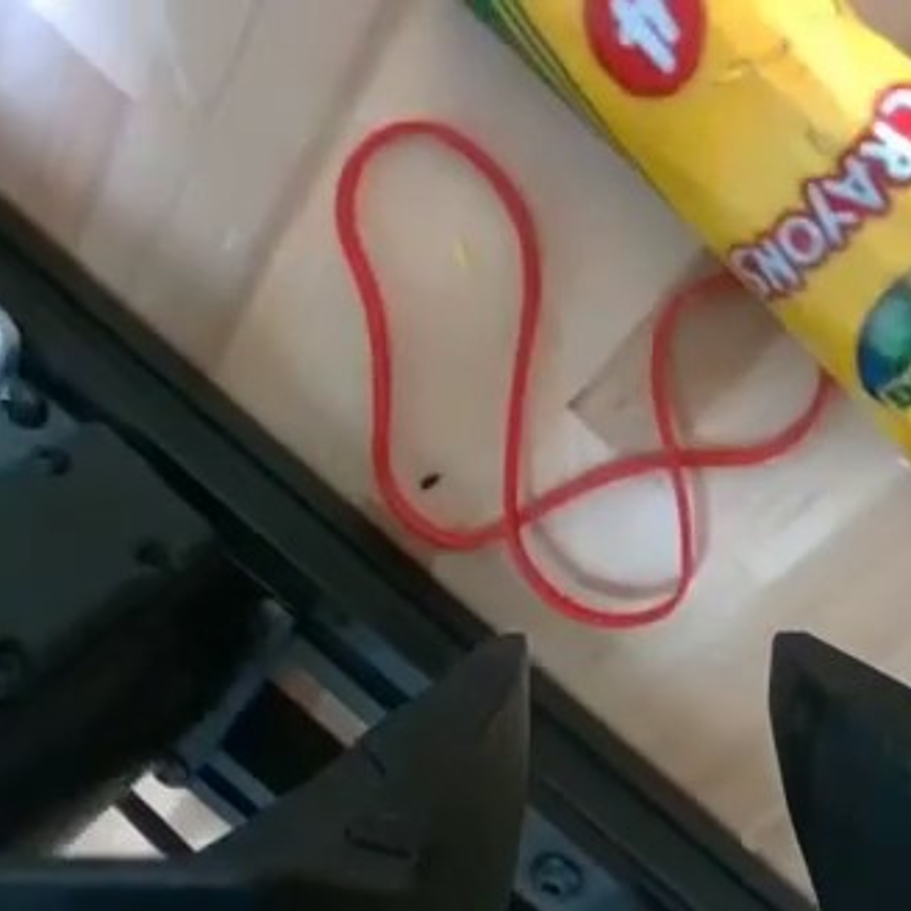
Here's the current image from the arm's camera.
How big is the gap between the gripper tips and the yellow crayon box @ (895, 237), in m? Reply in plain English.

The yellow crayon box @ (895, 237) sits 0.055 metres from the gripper's fingertips.

